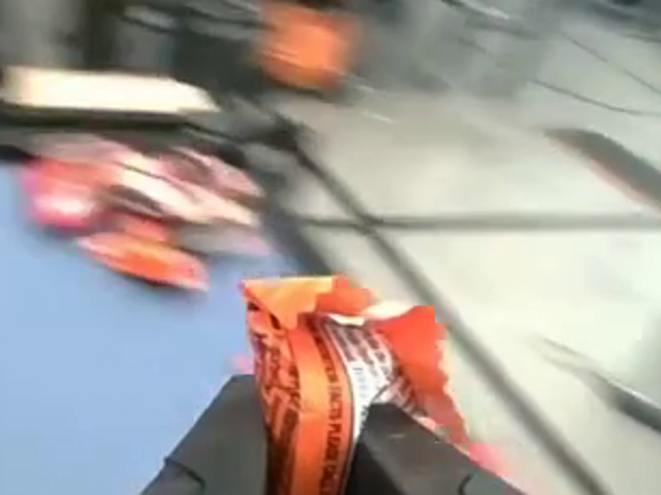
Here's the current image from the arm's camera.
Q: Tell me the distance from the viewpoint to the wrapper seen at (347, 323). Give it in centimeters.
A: Looks like 9.8 cm.
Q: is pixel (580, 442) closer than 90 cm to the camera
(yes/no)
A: no
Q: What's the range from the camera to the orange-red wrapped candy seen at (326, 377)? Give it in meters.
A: Around 0.089 m.
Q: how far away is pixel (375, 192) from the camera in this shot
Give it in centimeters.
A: Estimated at 266.9 cm.
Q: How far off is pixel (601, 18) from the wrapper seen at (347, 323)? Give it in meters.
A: About 5.194 m.
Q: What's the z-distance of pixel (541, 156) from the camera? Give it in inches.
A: About 139.5 in from the camera.
